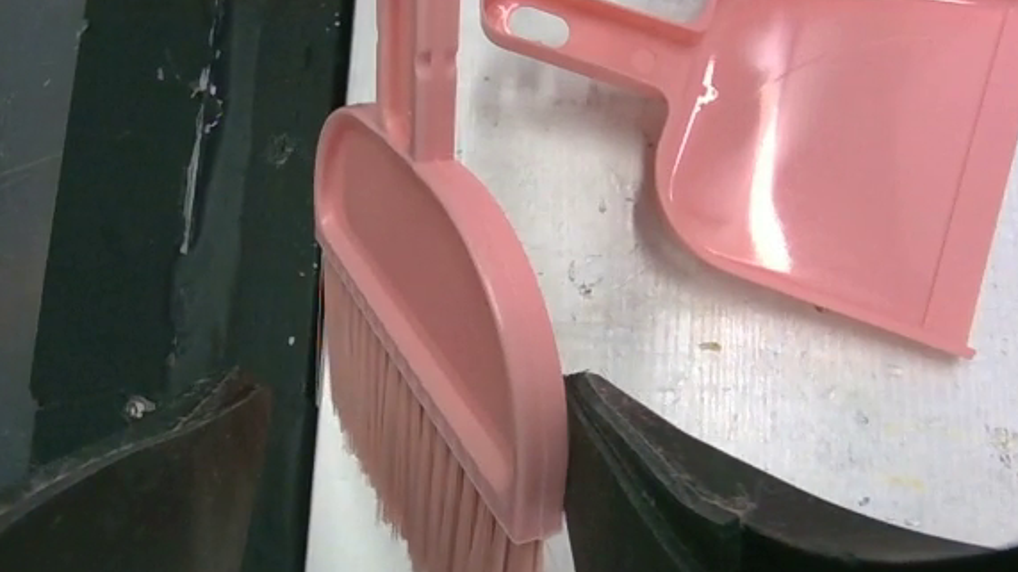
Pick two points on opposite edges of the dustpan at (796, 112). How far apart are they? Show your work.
Actual span ≈ 20.1 cm
Endpoints: (485, 28), (1010, 170)
Apparent span = √((1010 - 485)² + (170 - 28)²) = 544 px
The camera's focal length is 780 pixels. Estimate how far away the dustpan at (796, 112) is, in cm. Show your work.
Distance = focal length · actual span / apparent span = 780 · 20.1 / 544 = 28.8 cm
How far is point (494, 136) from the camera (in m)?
0.326
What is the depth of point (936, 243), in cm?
28.2
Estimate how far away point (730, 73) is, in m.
0.309
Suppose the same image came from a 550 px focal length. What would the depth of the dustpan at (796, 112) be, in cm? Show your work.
Distance = focal length · actual span / apparent span = 550 · 20.1 / 544 = 20.3 cm
